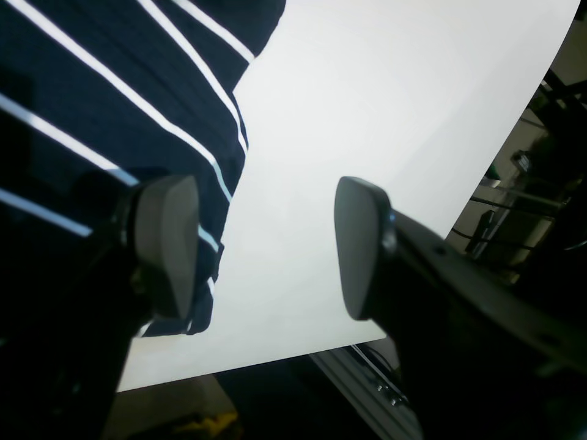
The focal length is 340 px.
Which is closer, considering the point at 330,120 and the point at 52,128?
the point at 52,128

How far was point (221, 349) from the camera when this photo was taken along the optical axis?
278mm

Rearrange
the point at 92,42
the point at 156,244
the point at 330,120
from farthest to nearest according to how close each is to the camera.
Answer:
the point at 330,120 > the point at 92,42 > the point at 156,244

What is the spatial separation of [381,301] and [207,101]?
116 mm

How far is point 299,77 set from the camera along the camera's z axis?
197 mm

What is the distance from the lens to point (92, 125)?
0.431ft

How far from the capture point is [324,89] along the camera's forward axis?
213mm

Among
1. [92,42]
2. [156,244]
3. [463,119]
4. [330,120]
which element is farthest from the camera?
[463,119]

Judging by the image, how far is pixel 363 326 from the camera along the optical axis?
0.423m

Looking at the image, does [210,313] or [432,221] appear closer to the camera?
[210,313]

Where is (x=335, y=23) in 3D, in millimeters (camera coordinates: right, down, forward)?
(24, -114, 195)

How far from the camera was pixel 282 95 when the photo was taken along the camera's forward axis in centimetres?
19.6

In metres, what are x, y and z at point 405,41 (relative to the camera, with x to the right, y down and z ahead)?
(0.078, -0.124, 0.234)

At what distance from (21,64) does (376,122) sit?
0.214 meters

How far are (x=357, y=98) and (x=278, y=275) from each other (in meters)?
0.148

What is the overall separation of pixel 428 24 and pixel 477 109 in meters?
0.132

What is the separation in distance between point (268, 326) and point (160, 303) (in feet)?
0.751

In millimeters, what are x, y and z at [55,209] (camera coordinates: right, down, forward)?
(-96, -4, 132)

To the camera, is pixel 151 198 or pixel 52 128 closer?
pixel 151 198

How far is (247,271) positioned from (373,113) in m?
0.150

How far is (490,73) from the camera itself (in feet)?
1.045

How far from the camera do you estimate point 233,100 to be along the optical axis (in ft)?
0.574

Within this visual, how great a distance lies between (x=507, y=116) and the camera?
1.247ft
